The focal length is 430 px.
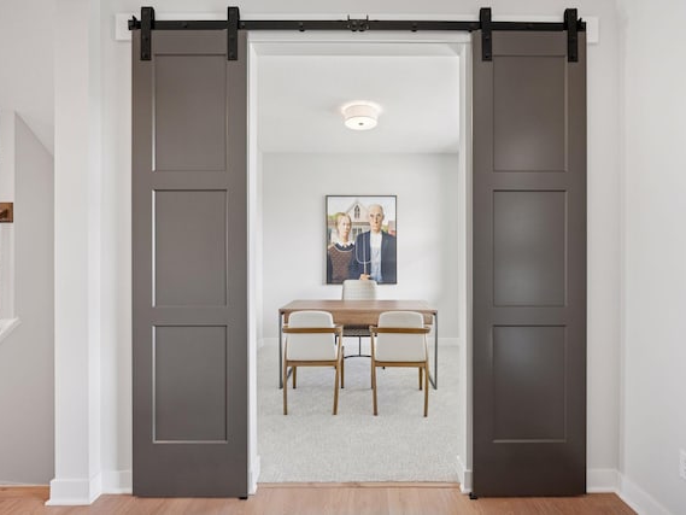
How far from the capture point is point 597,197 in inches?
82.5

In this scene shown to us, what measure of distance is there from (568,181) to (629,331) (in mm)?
791

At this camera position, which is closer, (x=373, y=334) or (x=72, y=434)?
(x=72, y=434)

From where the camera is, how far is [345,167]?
5828mm

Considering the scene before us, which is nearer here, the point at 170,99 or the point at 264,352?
the point at 170,99

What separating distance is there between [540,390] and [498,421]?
0.26 meters

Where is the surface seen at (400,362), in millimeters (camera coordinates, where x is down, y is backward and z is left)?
(811, -3287, -450)

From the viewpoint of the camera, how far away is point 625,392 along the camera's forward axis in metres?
2.06

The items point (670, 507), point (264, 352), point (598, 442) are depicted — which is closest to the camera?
point (670, 507)

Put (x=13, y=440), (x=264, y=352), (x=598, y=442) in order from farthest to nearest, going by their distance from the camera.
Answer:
(x=264, y=352), (x=13, y=440), (x=598, y=442)

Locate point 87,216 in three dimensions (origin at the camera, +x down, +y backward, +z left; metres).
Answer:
(-0.20, -2.11, 1.23)

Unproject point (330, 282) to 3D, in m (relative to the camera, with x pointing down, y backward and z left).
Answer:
(0.34, -5.81, 0.16)

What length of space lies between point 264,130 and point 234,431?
11.8 ft

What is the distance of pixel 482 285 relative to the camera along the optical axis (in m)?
2.07

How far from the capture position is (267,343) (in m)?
5.83

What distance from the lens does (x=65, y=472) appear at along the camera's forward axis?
2.10 m

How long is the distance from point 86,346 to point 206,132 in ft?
3.89

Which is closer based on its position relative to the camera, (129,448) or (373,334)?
(129,448)

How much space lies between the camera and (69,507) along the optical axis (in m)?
2.08

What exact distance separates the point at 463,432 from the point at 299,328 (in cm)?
150

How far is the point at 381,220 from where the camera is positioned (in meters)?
5.76

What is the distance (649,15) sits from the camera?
6.21 ft

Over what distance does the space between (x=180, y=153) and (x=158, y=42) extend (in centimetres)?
55
